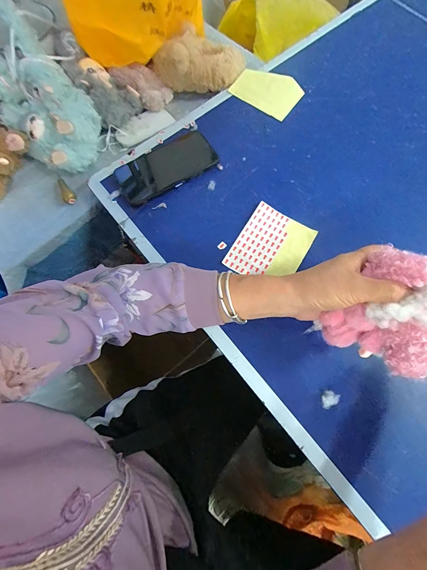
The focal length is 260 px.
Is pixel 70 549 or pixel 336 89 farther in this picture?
pixel 336 89

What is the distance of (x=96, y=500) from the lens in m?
0.246

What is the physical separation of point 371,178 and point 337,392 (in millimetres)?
341

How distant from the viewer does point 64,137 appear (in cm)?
41.0

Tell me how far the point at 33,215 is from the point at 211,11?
127.0cm

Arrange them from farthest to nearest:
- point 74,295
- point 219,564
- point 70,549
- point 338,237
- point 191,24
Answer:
point 219,564 → point 191,24 → point 338,237 → point 74,295 → point 70,549

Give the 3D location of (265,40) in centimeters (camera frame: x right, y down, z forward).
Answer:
(14.2, -67.0, 67.2)

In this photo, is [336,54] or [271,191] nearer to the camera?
[271,191]

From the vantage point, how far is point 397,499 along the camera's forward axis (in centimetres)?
29.7

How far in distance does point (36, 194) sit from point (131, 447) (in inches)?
17.87

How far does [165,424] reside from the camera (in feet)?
1.476

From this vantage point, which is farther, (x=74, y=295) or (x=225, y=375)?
(x=225, y=375)

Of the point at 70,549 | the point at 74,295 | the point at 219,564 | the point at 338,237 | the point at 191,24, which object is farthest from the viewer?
the point at 219,564

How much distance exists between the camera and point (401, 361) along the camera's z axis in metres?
0.242

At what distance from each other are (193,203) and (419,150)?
1.315 ft

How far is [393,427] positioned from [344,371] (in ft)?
0.263

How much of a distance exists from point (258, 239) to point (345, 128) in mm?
271

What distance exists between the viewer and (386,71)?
0.475 meters

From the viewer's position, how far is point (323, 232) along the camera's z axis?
39.6cm

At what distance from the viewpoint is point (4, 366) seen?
20.9 centimetres

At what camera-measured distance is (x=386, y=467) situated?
0.308m

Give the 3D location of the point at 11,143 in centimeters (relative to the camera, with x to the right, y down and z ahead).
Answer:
(-33.1, -23.4, 41.3)

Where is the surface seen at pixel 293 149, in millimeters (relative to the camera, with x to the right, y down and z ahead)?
(141, -237, 437)
